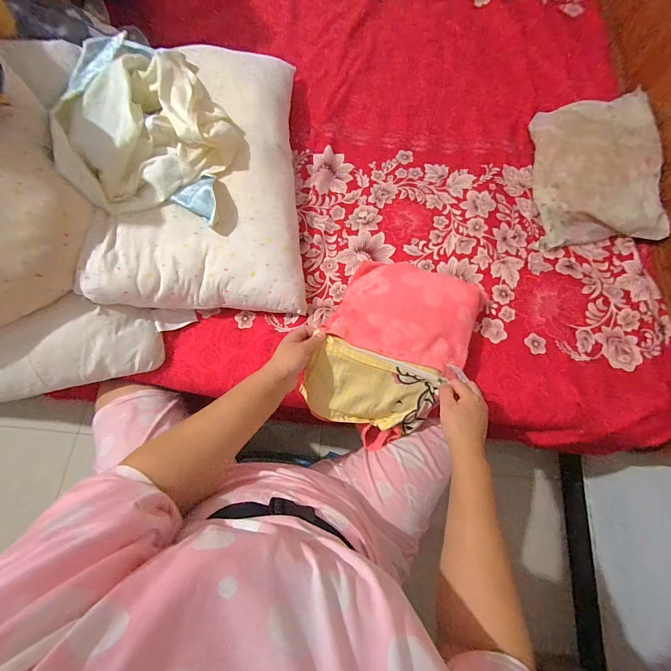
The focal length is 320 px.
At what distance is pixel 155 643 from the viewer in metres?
0.191

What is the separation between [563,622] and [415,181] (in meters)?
1.254

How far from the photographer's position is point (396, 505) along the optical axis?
0.521 m

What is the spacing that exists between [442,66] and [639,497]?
4.064ft

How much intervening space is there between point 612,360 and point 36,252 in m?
1.032

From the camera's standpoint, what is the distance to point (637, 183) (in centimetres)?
68.4

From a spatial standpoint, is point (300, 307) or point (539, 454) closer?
point (300, 307)

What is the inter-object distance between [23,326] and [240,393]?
1.331 feet

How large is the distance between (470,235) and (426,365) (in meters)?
0.347

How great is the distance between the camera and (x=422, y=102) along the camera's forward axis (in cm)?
83.6

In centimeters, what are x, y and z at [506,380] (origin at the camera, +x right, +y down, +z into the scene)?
(33.4, 8.7, 62.8)

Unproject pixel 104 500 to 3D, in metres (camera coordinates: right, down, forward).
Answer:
(-0.211, 0.150, 0.294)

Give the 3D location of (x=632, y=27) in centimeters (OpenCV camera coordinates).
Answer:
(73.6, -76.3, 79.7)

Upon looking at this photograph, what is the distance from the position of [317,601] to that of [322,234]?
63.6 centimetres

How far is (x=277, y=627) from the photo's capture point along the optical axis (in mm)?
231

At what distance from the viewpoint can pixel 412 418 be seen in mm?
567

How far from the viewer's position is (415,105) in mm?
837

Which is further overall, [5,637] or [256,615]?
[256,615]

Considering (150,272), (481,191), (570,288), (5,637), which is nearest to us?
(5,637)

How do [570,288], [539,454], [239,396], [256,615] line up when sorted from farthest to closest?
[539,454]
[570,288]
[239,396]
[256,615]

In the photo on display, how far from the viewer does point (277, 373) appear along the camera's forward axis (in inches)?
19.00

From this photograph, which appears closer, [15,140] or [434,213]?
[15,140]

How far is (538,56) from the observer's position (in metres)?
0.854
